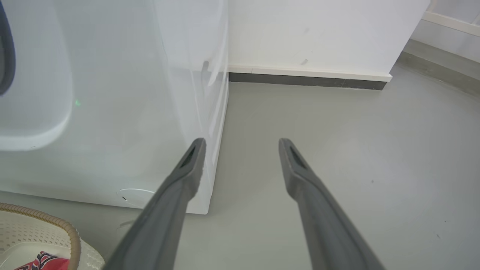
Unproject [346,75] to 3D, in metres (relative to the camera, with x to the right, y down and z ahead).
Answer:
(0.443, -0.238, 0.741)

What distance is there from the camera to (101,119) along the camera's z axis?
0.197 m

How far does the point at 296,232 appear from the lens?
16.01 inches

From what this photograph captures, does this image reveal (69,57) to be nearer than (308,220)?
No

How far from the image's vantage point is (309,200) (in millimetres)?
74

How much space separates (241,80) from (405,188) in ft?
2.223

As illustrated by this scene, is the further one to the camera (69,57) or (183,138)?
(183,138)

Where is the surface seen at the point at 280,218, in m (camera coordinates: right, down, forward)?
(0.097, 0.201, 0.428)

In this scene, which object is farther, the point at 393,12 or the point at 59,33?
the point at 393,12

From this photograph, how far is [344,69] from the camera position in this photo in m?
0.734

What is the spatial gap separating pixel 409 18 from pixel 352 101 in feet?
1.071

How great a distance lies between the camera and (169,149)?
0.768 ft

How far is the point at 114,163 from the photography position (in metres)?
0.266

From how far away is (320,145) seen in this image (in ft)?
1.907

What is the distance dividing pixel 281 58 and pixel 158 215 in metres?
0.774

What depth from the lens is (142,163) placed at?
260 millimetres

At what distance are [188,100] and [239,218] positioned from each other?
328 millimetres
